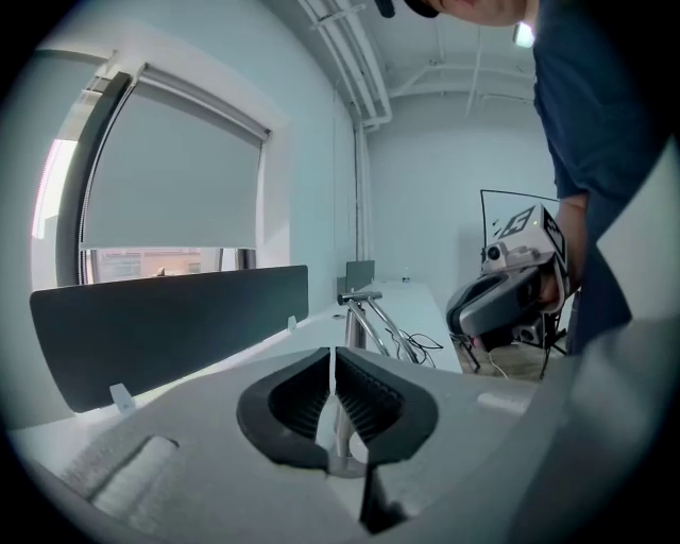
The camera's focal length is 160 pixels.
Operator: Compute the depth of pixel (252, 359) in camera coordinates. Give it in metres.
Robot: 0.402 metres
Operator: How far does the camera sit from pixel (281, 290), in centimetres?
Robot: 54.5 centimetres
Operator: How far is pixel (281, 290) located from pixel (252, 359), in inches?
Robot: 9.6 inches
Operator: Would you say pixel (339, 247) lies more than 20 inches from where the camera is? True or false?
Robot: true
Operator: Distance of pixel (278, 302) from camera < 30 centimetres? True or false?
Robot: false
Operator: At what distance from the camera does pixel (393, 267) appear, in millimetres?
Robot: 1814 millimetres
